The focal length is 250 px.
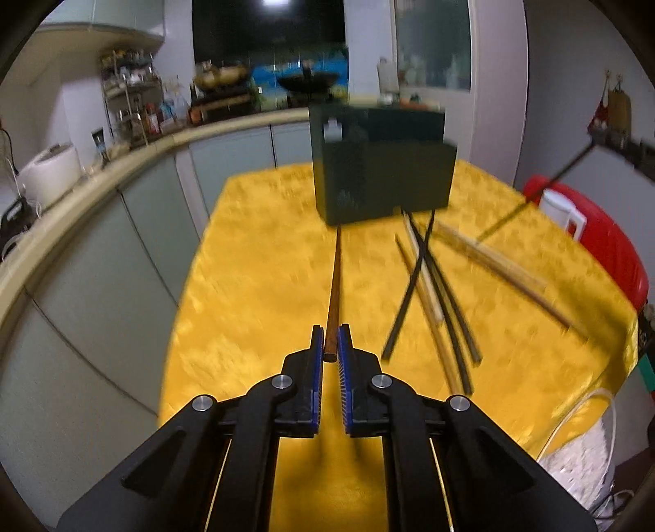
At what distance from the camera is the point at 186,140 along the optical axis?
0.85 m

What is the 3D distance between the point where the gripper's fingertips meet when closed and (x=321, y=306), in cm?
11.3

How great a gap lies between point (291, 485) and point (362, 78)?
175.7cm

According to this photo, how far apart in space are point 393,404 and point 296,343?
159 mm

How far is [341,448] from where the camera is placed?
0.14 m

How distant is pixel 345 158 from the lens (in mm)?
285

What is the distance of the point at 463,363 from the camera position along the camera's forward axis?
177 mm

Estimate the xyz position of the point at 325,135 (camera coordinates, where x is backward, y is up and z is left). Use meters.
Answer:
(-0.263, 0.158, 0.002)

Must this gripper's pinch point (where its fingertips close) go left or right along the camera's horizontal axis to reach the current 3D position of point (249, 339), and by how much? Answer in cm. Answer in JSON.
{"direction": "left", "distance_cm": 7.0}

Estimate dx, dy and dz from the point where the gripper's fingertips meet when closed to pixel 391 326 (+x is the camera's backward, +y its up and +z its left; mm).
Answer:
(-90, -14, -59)

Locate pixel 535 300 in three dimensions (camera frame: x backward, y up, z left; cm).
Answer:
(-22.2, -3.4, -24.7)

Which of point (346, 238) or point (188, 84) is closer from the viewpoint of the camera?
point (346, 238)

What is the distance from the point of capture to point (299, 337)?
0.22 m

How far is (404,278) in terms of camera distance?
0.27 meters

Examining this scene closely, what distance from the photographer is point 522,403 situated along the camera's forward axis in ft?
0.47

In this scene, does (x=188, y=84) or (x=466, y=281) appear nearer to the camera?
(x=466, y=281)

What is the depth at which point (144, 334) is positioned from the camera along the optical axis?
59.9 centimetres

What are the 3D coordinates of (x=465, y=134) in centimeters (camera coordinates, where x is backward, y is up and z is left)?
(-79.2, 55.3, -55.3)

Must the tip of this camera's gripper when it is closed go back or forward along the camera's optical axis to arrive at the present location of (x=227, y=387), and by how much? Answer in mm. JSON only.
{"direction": "forward", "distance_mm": 49}

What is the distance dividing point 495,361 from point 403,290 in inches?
4.73

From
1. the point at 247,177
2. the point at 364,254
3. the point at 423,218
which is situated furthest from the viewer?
the point at 247,177

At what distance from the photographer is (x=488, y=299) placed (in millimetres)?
233

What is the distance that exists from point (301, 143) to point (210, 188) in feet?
1.50

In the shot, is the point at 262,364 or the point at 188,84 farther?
the point at 188,84

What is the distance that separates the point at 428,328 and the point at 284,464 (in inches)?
6.56

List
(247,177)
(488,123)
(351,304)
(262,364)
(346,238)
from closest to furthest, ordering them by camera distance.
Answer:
(262,364) < (351,304) < (346,238) < (247,177) < (488,123)

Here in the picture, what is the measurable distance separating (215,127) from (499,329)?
1112 millimetres
